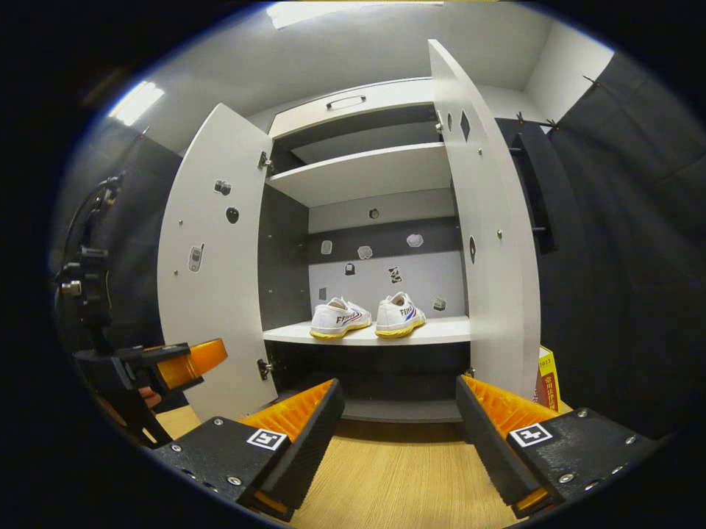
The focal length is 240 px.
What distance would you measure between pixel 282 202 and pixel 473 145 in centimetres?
58.7

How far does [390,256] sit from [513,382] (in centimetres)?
60.7

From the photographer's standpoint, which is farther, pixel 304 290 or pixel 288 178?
pixel 304 290

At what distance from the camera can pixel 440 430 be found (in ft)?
1.36

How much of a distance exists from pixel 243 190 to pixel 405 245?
0.50 m

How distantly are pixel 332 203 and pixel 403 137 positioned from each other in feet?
1.14

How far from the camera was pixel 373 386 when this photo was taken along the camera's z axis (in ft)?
1.81

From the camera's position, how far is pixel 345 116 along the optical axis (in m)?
0.51

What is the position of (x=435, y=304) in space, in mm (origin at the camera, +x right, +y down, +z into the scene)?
(245, 137, 661)

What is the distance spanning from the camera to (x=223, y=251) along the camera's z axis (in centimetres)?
44.5

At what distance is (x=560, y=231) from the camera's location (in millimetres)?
612

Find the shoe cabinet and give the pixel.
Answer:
(365, 176)

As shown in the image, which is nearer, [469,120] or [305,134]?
[469,120]

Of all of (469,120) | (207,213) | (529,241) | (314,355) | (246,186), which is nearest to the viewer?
(529,241)

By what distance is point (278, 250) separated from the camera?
653 millimetres

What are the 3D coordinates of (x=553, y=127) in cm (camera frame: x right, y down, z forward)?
(93.3, -80.9, 64.0)

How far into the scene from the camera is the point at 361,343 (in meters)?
0.45

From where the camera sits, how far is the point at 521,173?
70.9 cm
